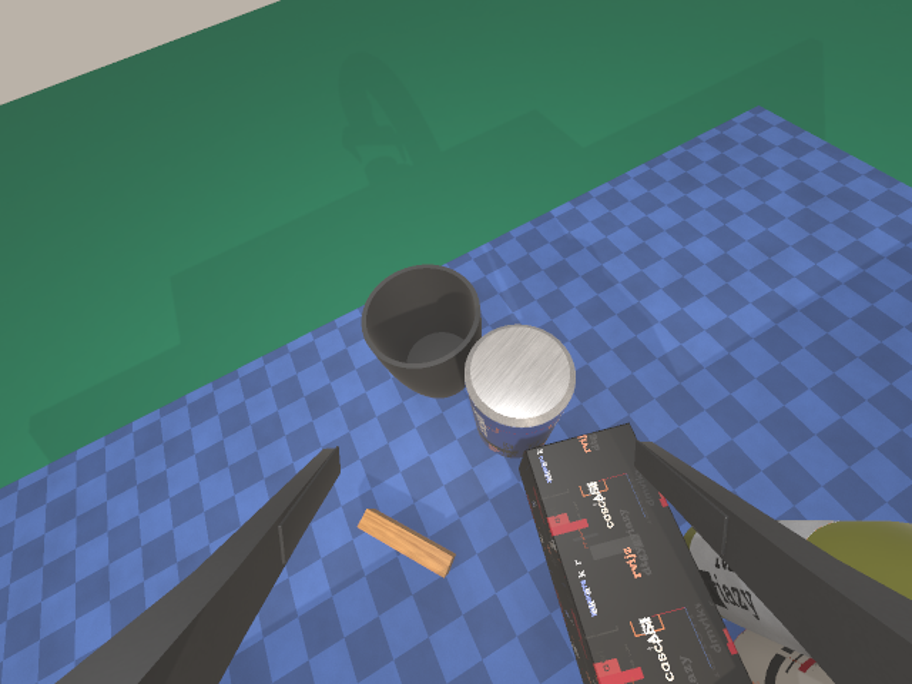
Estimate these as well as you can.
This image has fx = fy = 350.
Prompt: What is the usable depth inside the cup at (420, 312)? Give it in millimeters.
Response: 92

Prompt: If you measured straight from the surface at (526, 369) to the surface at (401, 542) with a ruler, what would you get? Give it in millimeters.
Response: 167

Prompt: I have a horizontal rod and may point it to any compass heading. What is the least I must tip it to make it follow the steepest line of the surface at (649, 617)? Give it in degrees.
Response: 0

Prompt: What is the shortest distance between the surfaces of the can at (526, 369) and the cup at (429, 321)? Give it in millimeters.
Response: 11

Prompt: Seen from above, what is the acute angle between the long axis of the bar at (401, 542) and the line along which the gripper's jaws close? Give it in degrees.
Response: 26

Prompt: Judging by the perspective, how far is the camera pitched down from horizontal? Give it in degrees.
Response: 63

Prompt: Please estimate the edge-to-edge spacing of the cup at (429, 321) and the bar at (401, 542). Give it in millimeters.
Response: 99

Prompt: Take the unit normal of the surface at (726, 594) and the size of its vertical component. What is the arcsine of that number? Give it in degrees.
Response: 0

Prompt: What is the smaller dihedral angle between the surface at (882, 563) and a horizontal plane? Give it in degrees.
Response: 65

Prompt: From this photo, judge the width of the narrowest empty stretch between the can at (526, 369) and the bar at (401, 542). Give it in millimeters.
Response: 83

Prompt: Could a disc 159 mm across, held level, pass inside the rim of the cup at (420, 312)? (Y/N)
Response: N.

